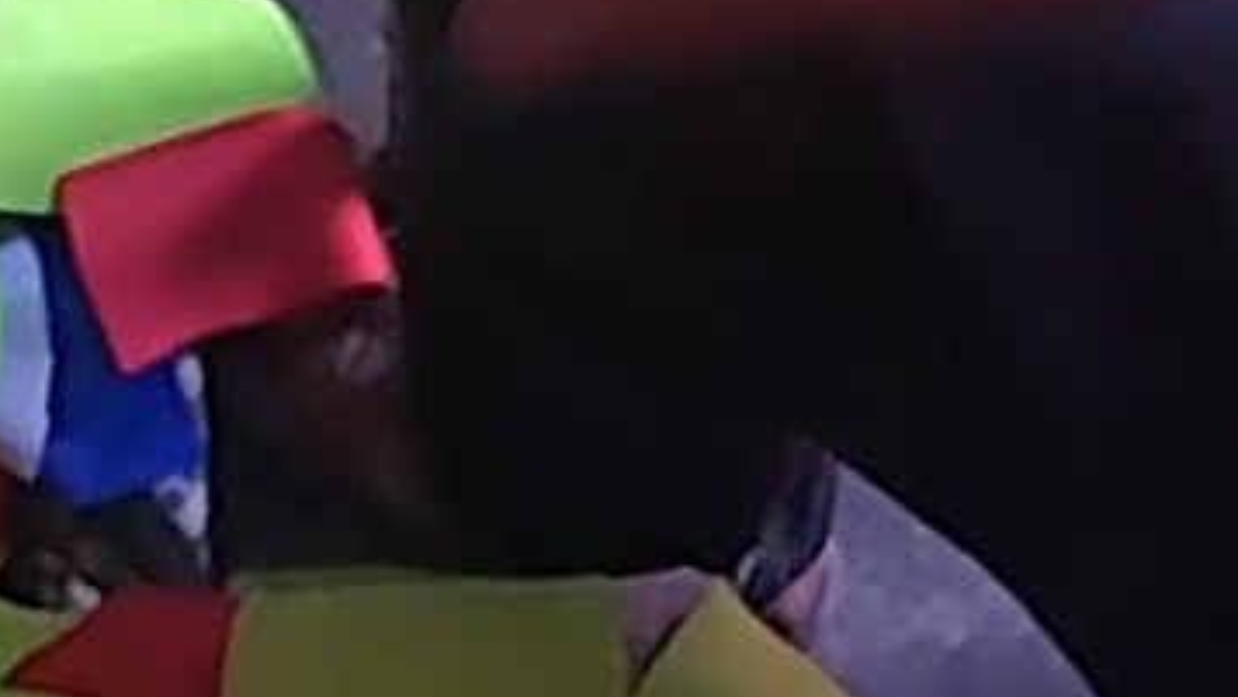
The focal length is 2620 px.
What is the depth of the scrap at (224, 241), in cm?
80.8
